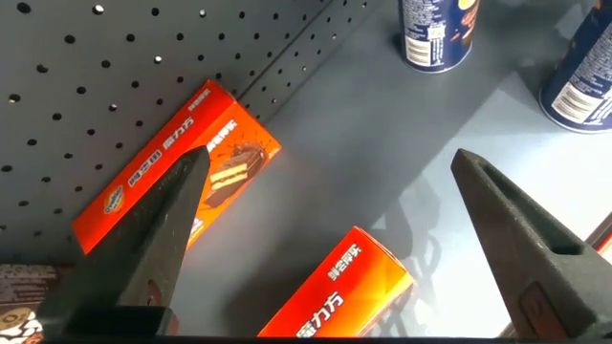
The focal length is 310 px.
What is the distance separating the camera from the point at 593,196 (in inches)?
9.12

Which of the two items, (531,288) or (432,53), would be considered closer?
(531,288)

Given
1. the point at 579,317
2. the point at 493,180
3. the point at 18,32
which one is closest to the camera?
the point at 579,317

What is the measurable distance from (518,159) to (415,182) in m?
0.083

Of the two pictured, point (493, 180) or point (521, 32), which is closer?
point (493, 180)

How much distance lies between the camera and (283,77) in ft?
1.100

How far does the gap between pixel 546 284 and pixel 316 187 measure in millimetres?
242

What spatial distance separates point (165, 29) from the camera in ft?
0.749

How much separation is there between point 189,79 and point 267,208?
14.0cm

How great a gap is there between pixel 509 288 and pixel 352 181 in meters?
0.214

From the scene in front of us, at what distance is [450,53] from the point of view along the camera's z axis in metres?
0.286

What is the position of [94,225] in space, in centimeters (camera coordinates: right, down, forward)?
(-17.3, 4.7, 25.8)

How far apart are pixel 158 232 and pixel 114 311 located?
23mm

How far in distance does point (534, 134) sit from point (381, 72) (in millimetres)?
151

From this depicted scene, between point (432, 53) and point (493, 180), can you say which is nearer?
point (493, 180)

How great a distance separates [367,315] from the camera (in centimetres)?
16.2

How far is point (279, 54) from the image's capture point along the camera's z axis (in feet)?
1.026

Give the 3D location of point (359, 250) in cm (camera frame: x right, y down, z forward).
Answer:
(2.9, 4.4, 17.2)

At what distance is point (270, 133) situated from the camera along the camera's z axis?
12.79 inches

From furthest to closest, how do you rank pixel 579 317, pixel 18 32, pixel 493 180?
pixel 18 32, pixel 493 180, pixel 579 317

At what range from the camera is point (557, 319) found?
69mm

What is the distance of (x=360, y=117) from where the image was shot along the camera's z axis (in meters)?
0.322

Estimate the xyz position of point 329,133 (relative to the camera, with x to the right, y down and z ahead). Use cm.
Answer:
(2.5, -3.8, 32.8)
